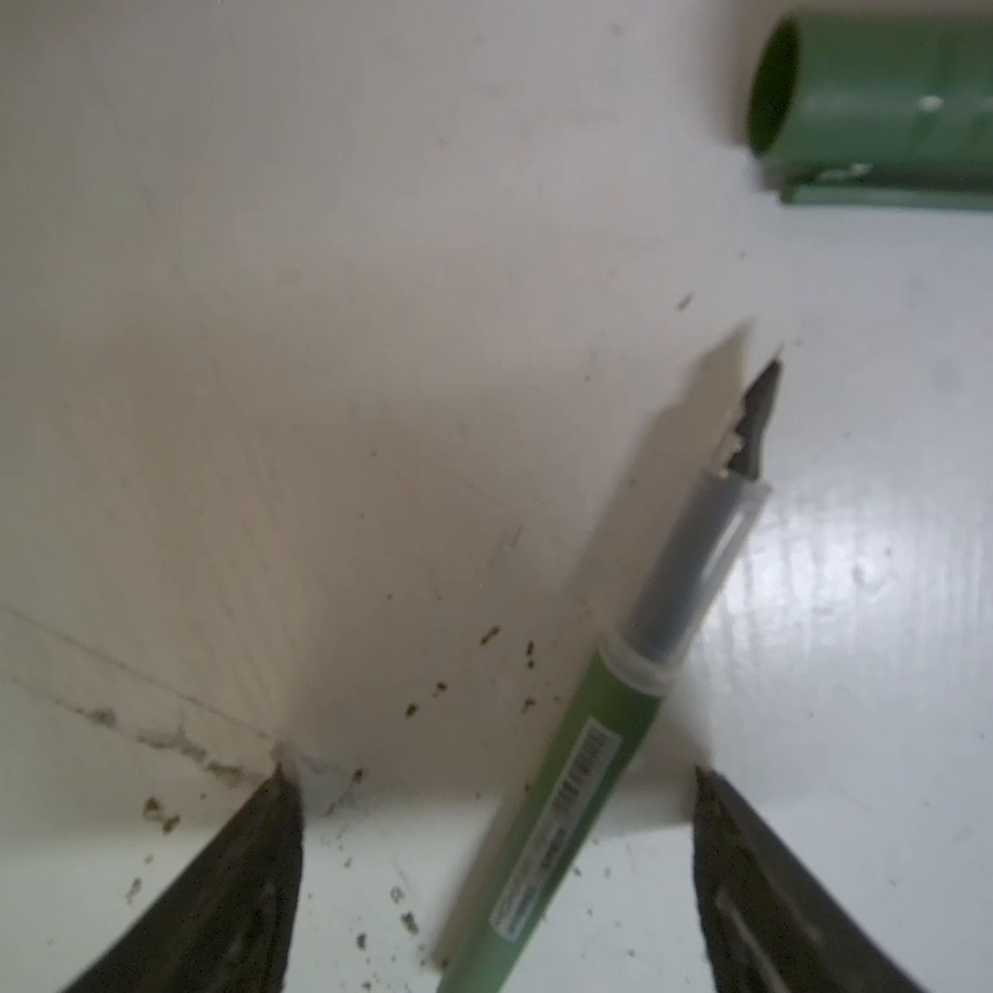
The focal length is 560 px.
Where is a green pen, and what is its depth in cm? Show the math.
Pixel: (630, 677)
Edges: (590, 665), (659, 703)
Size in pixels = √((659 - 590)² + (703 - 665)²) = 79 px
Real size ≈ 1.1 cm
Depth = focal length × real size / size in pixels = 560 × 1.1 / 79 = 7.8 cm
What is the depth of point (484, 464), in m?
0.079
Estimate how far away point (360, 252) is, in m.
0.070
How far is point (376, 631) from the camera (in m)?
0.087
